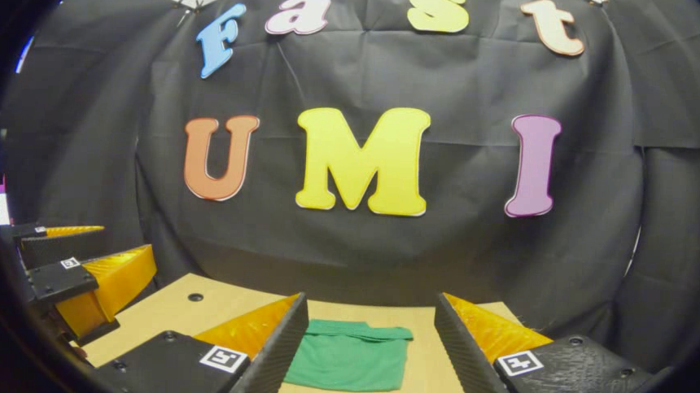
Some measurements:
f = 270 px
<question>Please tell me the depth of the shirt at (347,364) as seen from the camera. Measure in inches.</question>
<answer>Roughly 18.3 in from the viewpoint.</answer>
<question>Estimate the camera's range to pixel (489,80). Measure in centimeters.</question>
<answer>It's 60.5 cm away.</answer>
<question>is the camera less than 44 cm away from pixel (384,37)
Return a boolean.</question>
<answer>False</answer>
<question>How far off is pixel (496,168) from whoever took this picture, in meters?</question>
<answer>Its depth is about 0.591 m.</answer>
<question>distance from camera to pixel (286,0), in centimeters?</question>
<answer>That's 70.9 cm.</answer>
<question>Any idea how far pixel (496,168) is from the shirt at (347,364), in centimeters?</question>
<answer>The distance is about 64.8 cm.</answer>
